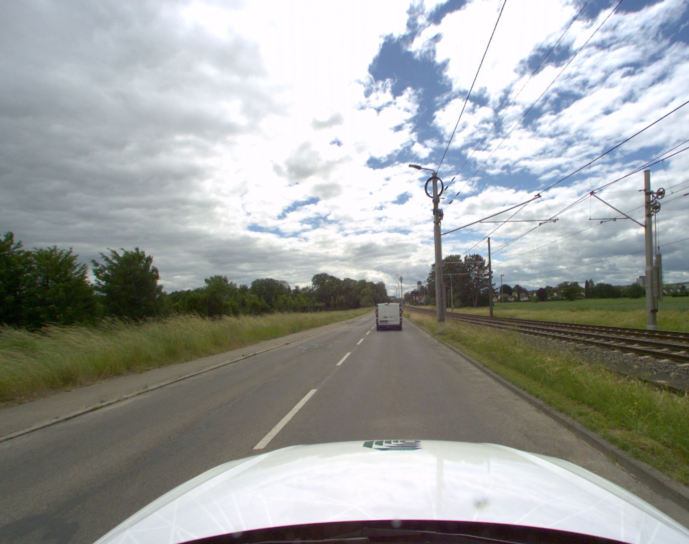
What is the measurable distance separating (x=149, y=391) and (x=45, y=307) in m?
11.9

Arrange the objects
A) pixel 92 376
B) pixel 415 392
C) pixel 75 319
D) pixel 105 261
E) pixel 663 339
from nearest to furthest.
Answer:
pixel 415 392 < pixel 92 376 < pixel 663 339 < pixel 75 319 < pixel 105 261

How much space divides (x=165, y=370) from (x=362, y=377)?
6184 millimetres

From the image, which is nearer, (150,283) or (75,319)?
(75,319)

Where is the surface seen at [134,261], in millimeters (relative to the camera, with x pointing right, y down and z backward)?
(-10465, -394, -19457)

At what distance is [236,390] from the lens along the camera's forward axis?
7.41 m

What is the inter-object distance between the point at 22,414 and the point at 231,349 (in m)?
8.91

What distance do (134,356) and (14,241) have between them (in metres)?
9.94

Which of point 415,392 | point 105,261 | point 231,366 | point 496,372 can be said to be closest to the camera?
point 415,392

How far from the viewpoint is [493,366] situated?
25.1ft

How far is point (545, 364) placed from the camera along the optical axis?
20.4 feet

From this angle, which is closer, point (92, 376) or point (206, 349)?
point (92, 376)

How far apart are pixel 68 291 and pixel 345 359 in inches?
539

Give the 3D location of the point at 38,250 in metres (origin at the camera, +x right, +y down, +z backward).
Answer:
(-12.94, -0.79, -17.05)

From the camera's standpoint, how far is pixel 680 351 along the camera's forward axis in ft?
30.1

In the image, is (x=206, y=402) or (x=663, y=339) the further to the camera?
(x=663, y=339)

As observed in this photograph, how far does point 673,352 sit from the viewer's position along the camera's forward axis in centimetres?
919

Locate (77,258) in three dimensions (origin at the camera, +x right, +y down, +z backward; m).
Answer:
(-12.21, -0.52, -18.21)

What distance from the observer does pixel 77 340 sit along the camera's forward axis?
38.6 feet

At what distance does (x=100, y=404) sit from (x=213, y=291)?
76.3ft

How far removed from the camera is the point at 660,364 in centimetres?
743

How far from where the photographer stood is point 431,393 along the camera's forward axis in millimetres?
6054

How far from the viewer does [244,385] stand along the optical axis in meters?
7.84
